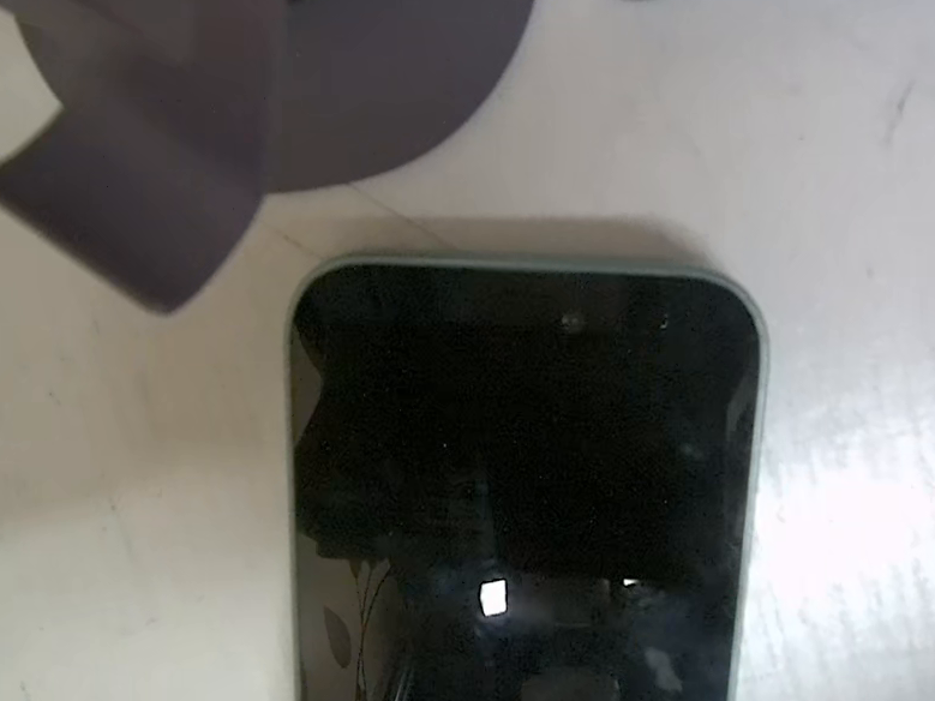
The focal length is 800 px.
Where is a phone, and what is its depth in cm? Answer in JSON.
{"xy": [517, 408], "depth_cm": 12.5}
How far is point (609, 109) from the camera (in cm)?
12.0
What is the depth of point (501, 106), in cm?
12.1
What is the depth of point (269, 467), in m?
0.135
